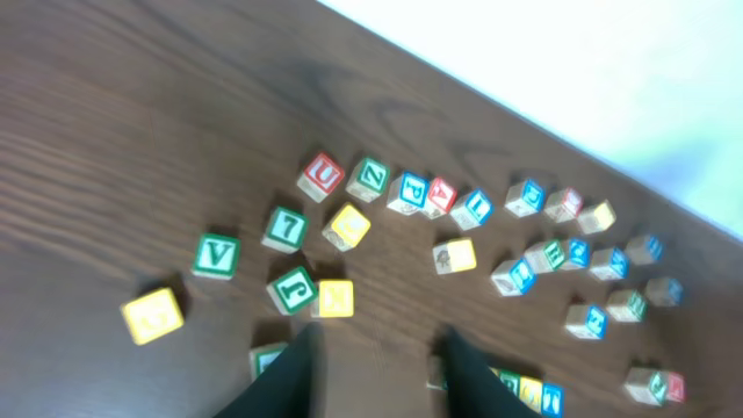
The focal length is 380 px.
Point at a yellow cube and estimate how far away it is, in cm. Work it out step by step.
Pixel: (153, 317)
Edges: (144, 296), (161, 335)
Apparent size = √((161 − 144)² + (335 − 296)²) = 43 px
Physical size ≈ 3.0 cm
Distance = focal length × physical size / apparent size = 380 × 3.0 / 43 = 26.5 cm
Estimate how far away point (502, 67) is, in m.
0.467
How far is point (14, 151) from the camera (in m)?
0.283
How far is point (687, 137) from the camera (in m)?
0.497
